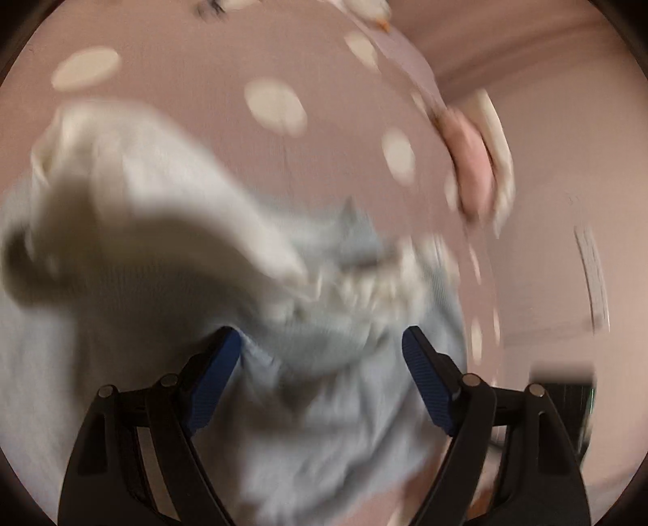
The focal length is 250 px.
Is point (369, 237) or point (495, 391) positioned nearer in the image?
point (495, 391)

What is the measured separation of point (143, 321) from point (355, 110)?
0.985ft

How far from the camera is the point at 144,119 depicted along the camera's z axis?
0.372 ft

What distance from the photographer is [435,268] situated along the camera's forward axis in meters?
0.229

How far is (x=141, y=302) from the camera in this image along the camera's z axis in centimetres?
9.6

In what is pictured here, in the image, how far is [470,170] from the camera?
394mm

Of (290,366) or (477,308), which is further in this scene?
(477,308)

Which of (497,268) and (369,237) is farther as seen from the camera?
(497,268)

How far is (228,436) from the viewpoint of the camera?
10.4cm

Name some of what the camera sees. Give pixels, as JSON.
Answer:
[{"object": "sweater", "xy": [324, 388]}]

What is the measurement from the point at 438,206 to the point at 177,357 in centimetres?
41.7

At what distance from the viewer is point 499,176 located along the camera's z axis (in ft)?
1.256

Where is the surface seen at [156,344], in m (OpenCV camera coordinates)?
(-0.082, 0.039, 0.096)

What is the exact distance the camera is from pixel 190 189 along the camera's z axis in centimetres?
11.8

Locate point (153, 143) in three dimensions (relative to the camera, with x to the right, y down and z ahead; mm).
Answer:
(-98, -69, 104)

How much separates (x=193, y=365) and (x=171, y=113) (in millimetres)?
167

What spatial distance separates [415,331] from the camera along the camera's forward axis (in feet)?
0.354
